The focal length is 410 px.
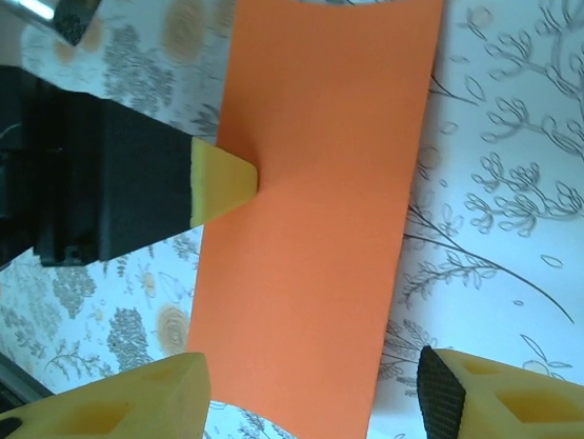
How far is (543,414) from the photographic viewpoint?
0.07 metres

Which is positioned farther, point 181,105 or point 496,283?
point 181,105

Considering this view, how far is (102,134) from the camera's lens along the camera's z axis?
0.15m

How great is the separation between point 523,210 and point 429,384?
90mm

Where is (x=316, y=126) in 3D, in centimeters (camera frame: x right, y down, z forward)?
(1.1, -4.2, 18.4)

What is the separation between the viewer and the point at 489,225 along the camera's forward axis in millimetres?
153

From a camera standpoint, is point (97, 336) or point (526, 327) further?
point (97, 336)

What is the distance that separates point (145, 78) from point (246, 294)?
0.551 ft

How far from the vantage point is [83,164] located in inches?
5.95

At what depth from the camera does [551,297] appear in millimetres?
142

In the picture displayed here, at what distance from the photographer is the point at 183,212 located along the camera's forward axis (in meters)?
0.16

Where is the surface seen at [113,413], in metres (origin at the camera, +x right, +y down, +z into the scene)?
(-0.030, 0.033, 0.071)

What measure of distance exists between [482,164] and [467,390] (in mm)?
106

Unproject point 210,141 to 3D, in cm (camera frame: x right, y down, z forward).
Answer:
(-4.7, -4.6, 24.2)

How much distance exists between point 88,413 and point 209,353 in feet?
0.46

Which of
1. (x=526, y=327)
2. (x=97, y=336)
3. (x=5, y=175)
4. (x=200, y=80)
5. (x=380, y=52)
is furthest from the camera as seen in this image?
(x=97, y=336)

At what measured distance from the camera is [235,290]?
200mm

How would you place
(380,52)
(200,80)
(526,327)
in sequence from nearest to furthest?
(526,327) → (380,52) → (200,80)

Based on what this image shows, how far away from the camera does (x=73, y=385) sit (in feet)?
1.24

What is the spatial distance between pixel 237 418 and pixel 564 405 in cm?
21.9

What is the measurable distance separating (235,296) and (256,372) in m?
0.04

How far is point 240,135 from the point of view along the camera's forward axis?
0.20 metres
